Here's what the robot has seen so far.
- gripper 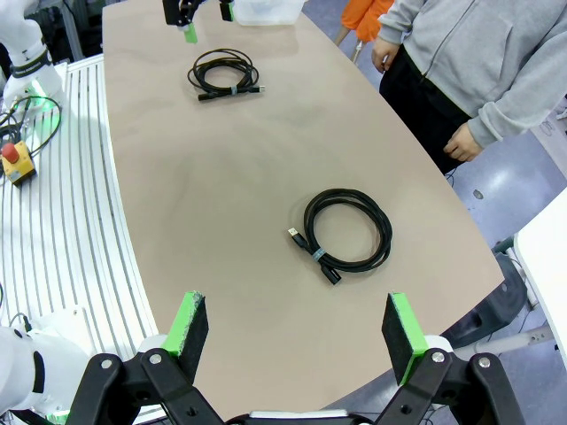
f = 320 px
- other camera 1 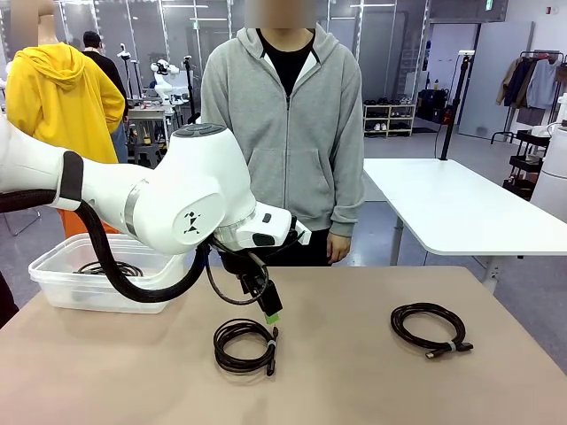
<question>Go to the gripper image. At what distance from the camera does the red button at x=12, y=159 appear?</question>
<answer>Close to 0.546 m.</answer>
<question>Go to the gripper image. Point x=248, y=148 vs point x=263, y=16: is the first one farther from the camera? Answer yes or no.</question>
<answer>no</answer>
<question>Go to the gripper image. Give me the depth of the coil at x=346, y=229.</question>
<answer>It's 0.518 m away.</answer>
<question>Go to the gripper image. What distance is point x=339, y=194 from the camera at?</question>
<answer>It's about 0.536 m away.</answer>
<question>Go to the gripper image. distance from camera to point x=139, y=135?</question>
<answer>0.539 m from the camera.</answer>
